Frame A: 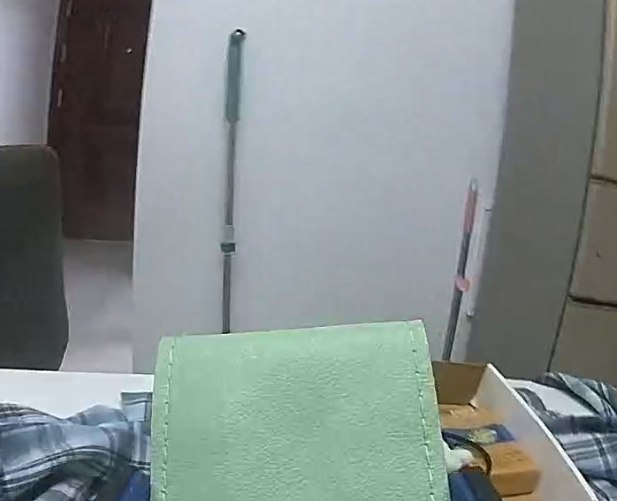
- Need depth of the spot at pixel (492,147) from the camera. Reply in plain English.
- The spot at pixel (492,147) sits about 144 cm away.
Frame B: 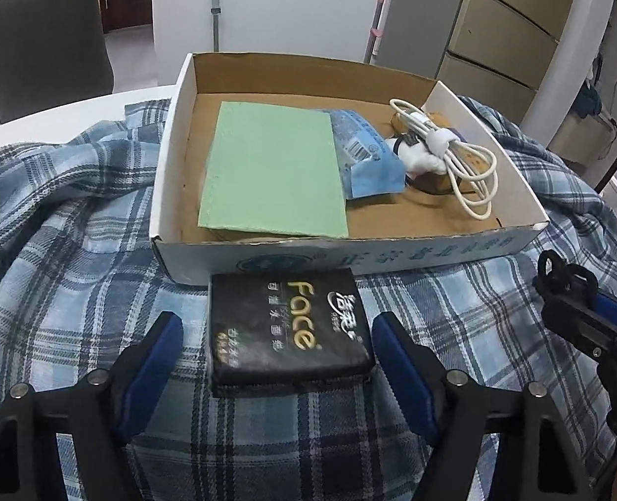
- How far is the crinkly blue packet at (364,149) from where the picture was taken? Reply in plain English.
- About 17 cm from the camera.
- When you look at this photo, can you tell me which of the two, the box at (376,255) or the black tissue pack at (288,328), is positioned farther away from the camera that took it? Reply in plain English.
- The box sits farther back.
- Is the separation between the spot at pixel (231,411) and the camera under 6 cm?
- Nope.
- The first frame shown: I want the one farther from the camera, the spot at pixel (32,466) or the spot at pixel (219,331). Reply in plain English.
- It would be the spot at pixel (219,331).
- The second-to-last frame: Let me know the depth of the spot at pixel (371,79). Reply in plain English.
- The camera is 138 cm from the spot at pixel (371,79).
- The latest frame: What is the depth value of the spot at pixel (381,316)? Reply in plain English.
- I'd estimate 12 cm.
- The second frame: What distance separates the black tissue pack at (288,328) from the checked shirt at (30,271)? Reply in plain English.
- approx 12 cm
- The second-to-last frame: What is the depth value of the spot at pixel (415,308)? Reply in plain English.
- 152 cm from the camera.
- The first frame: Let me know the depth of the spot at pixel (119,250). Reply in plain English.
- 391 cm, roughly.
